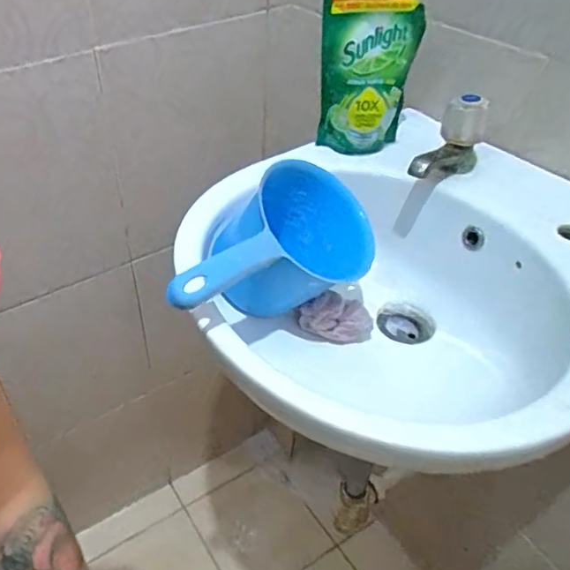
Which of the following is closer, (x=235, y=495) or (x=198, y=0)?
(x=198, y=0)

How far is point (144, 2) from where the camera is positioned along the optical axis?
1.974 feet

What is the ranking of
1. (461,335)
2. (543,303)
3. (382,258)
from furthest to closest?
(382,258) > (461,335) > (543,303)

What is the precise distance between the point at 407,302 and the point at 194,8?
432 millimetres

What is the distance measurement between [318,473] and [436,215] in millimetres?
864

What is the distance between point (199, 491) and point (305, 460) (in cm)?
26.6

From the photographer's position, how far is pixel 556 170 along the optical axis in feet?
2.052

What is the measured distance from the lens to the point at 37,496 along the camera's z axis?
0.956ft

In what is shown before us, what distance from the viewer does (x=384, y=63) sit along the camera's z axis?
0.604 metres

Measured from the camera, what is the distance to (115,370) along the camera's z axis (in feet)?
2.822

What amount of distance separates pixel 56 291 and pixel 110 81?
1.027ft

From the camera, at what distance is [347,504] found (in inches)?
35.64

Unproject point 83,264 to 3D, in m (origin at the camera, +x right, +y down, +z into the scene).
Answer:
(-0.302, -0.031, 0.771)

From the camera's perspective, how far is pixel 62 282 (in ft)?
2.494

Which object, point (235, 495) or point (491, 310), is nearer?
point (491, 310)

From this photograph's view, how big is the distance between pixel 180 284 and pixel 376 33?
366mm

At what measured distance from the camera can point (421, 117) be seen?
2.395 ft

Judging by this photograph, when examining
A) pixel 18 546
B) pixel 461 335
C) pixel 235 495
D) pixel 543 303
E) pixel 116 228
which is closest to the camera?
pixel 18 546

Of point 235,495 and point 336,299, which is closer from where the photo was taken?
point 336,299

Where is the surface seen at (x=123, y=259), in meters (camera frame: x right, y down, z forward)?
(-0.250, -0.039, 0.803)

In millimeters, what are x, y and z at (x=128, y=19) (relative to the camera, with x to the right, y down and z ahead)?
(-182, -308, 601)

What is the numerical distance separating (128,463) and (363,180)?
0.899 meters

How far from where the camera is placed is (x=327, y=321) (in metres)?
0.581
